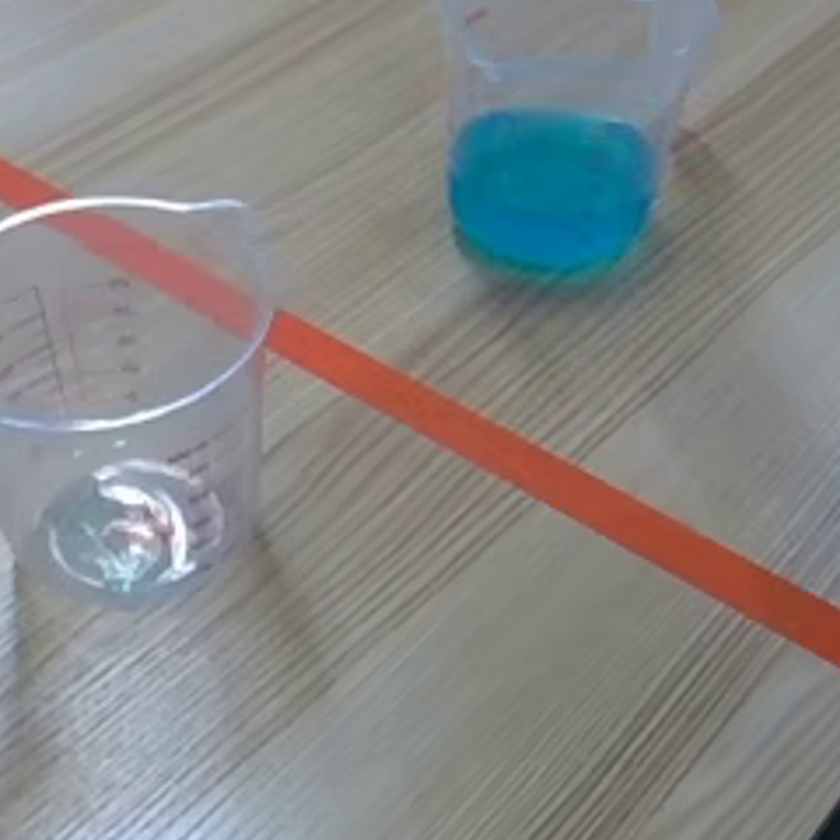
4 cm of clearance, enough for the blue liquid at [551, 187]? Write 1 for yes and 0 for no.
0

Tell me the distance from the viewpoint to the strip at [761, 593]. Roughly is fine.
40 cm

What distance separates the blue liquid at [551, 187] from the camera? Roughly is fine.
47 cm

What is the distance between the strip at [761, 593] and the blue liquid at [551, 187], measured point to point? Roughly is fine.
17 cm

